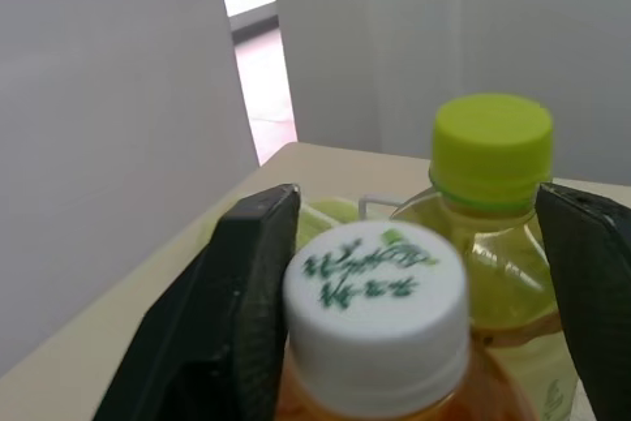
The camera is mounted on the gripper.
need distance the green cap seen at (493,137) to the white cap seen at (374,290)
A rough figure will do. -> 41 mm
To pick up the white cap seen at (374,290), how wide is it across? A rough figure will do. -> Maybe 26 mm.
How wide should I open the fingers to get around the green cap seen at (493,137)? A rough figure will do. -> roughly 23 mm
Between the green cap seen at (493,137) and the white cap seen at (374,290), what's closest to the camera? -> The white cap is closer to the camera.
